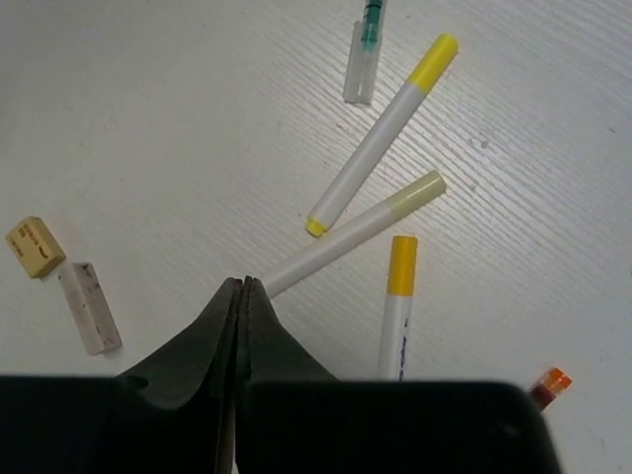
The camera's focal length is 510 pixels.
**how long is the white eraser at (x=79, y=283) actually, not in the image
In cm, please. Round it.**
5

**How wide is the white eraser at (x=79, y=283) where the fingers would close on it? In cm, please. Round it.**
2

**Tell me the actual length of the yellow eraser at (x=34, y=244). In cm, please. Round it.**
3

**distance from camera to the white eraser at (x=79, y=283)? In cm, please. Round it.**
29

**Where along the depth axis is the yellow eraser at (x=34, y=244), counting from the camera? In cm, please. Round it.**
31

